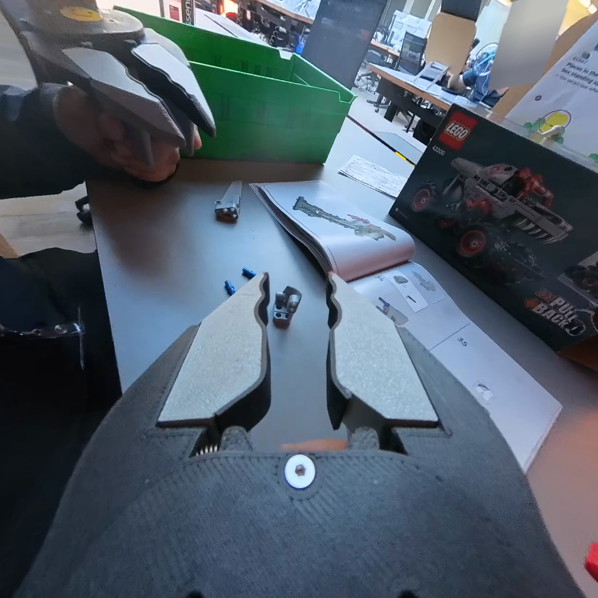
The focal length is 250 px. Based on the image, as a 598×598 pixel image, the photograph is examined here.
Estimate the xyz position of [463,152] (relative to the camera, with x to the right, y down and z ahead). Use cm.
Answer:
(18.5, -16.5, 28.2)

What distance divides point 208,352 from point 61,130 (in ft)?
0.989

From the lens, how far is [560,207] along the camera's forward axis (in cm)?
23.6

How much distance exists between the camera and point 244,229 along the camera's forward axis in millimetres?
275

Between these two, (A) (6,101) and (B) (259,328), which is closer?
(B) (259,328)

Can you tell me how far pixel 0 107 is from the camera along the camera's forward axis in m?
0.230

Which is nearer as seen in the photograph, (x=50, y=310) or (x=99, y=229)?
(x=99, y=229)

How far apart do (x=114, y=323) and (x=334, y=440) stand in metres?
0.169

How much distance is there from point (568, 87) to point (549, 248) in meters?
0.249

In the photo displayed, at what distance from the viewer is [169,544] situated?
0.041m

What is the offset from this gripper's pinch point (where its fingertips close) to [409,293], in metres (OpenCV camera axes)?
(0.116, 0.009, 0.109)

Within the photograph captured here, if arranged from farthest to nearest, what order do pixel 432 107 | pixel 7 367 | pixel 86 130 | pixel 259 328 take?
pixel 432 107 > pixel 86 130 > pixel 7 367 > pixel 259 328

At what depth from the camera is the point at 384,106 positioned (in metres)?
4.135

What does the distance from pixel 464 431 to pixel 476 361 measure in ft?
0.706

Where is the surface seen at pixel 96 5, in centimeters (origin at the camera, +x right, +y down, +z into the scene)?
(-16.0, -23.1, 19.7)

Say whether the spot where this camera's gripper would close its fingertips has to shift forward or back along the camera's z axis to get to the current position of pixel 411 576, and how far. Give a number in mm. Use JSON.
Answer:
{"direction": "back", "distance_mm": 115}

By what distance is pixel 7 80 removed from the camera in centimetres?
183.8

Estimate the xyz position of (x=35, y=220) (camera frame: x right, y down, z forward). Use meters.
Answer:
(-1.200, -0.358, 1.142)

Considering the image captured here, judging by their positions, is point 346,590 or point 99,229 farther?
point 99,229

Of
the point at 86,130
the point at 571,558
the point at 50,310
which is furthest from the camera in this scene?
the point at 50,310

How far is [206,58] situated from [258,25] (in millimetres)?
4621

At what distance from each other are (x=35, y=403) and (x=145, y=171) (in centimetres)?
23.4

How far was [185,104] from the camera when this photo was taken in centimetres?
17.2

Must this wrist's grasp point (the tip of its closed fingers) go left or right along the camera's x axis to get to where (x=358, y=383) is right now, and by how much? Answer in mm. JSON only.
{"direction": "right", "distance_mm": 17}

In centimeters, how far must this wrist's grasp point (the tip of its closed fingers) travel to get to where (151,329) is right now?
11.4

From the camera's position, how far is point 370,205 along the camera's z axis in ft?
1.264

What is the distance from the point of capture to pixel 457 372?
0.221m
